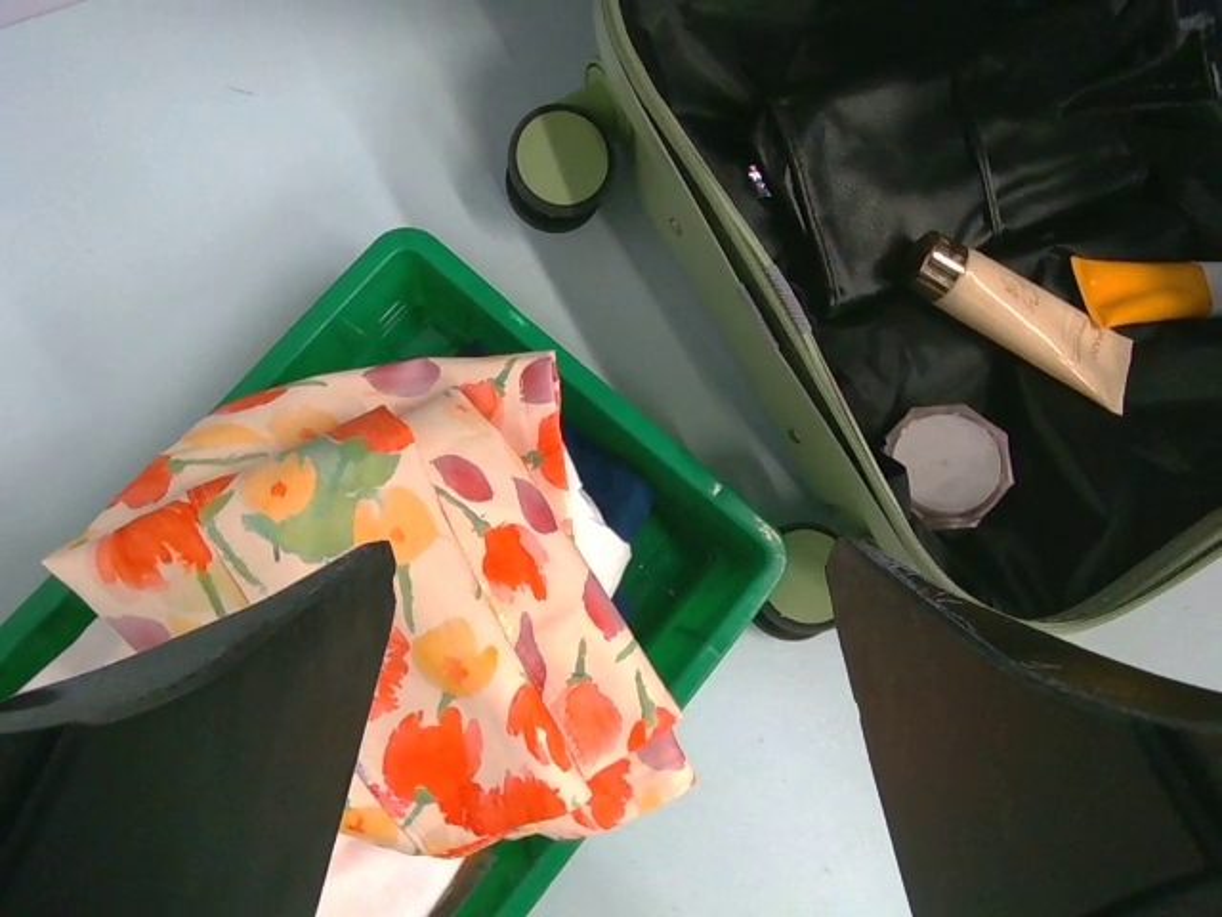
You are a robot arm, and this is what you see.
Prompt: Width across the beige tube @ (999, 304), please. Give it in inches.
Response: 1.3 inches

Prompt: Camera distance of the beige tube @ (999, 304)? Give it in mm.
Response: 391 millimetres

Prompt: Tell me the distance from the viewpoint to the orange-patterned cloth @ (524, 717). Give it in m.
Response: 0.264 metres

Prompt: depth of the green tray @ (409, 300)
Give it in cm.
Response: 39.2 centimetres

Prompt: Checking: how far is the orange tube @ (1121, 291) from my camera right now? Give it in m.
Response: 0.436 metres

